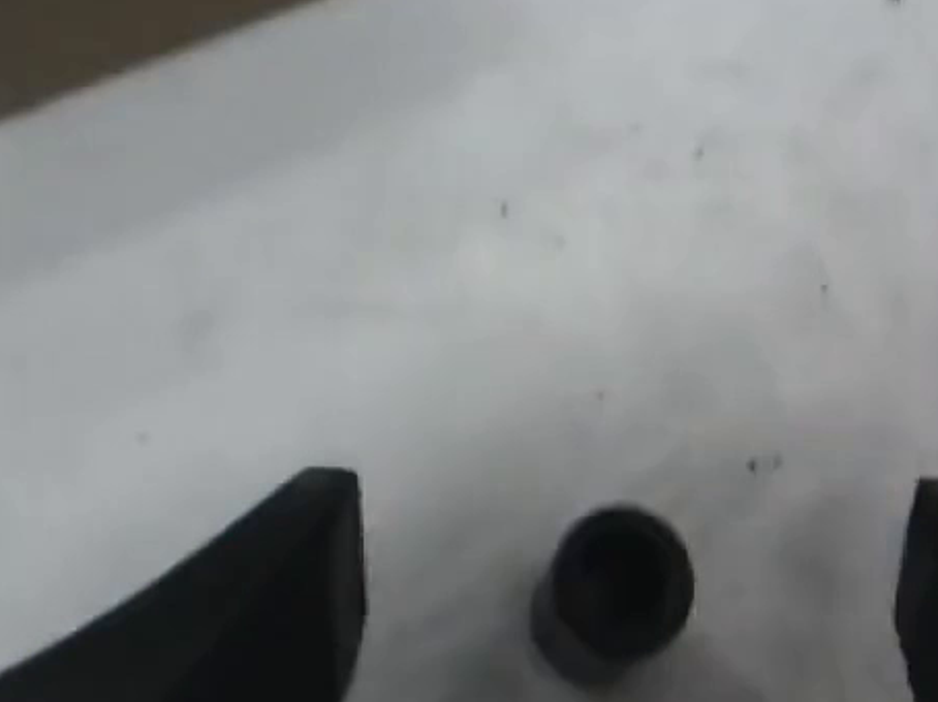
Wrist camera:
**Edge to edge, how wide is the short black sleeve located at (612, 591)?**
About 17 millimeters

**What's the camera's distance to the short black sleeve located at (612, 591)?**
About 124 millimeters

